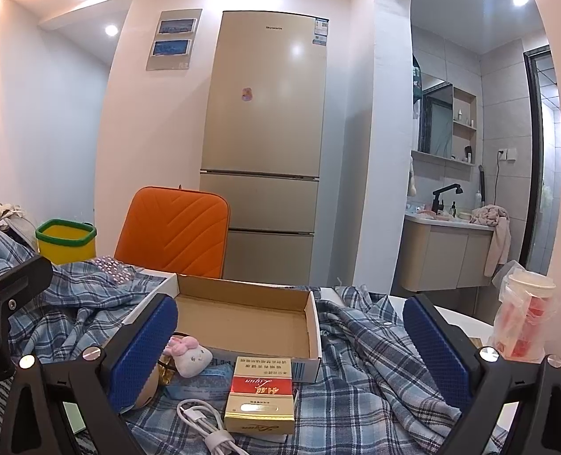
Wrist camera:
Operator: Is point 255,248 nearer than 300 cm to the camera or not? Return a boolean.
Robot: True
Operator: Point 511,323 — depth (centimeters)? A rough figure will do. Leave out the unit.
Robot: 27
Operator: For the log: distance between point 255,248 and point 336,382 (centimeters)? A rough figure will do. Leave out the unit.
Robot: 96
